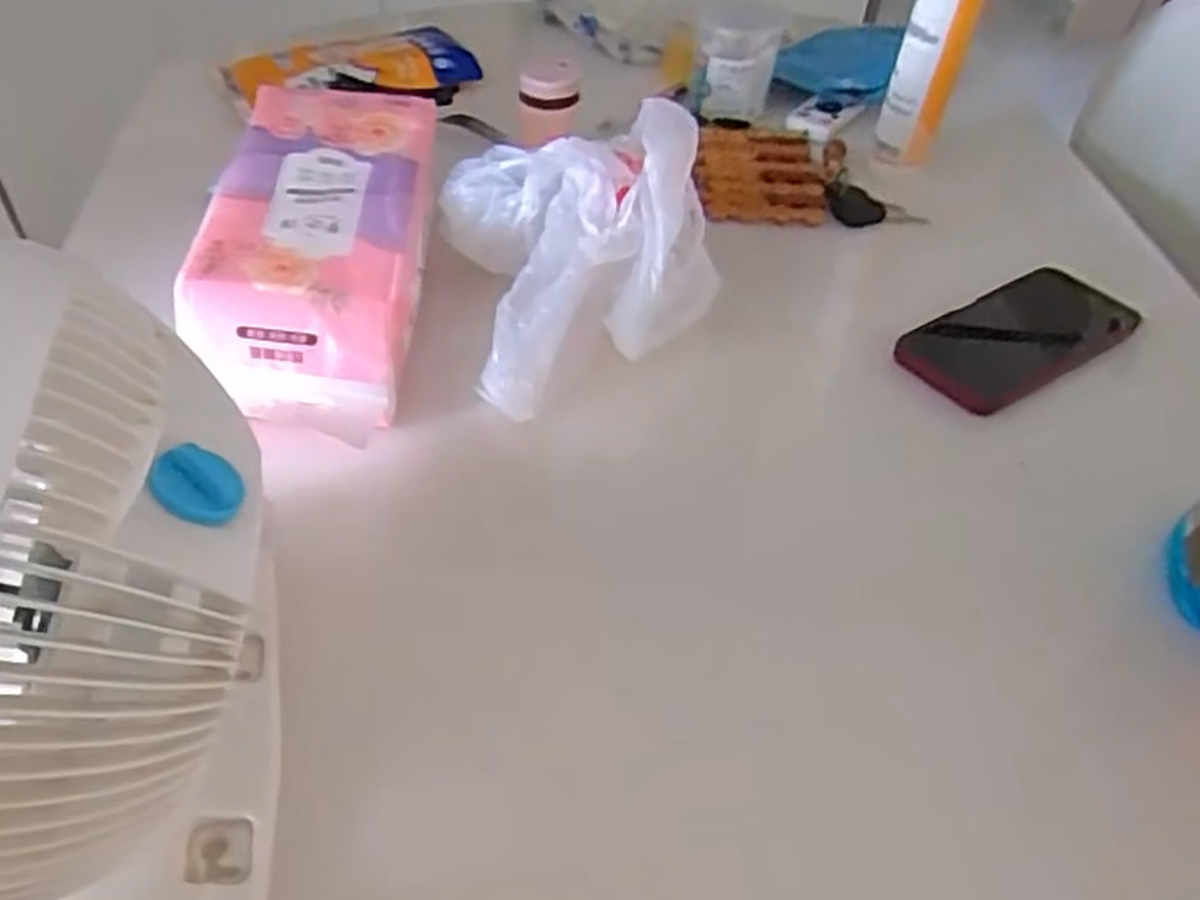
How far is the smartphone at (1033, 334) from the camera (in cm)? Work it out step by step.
Edge pixels: (894, 358), (1141, 319)
Real size across the view ≈ 16.9 cm
Size in pixels = √((1141 - 894)² + (358 - 319)²) = 250 px
Focal length ≈ 900 px
Distance from the camera = focal length × real size / size in pixels = 900 × 16.9 / 250 = 60.8 cm
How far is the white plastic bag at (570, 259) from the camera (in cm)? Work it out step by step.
Edge pixels: (440, 227), (697, 148)
Real size across the view ≈ 17.5 cm
Size in pixels = √((697 - 440)² + (227 - 148)²) = 269 px
Distance from the camera = focal length × real size / size in pixels = 900 × 17.5 / 269 = 58.6 cm
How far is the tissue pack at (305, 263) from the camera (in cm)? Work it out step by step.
Edge pixels: (305, 89), (305, 424)
Real size across the view ≈ 22.2 cm
Size in pixels = 424 - 89 = 335 px
Distance from the camera = focal length × real size / size in pixels = 900 × 22.2 / 335 = 59.6 cm
